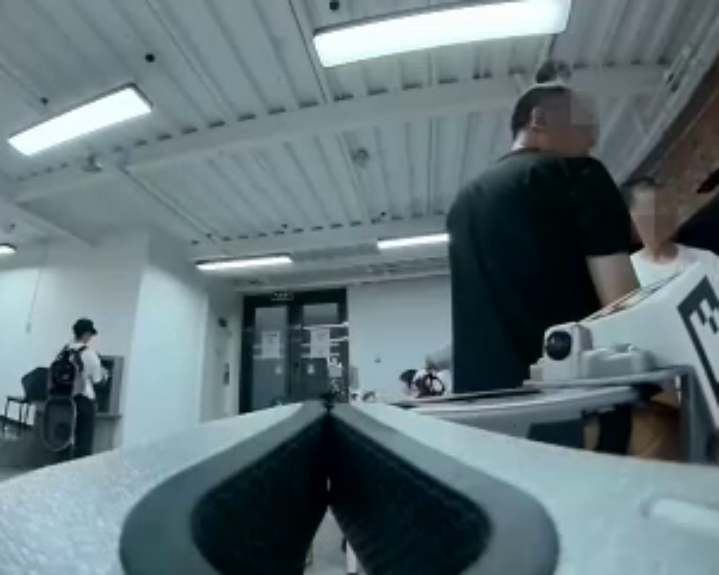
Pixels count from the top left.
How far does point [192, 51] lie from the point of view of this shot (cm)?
It's roughly 176cm from the lens.
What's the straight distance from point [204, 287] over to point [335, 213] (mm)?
About 2184mm.
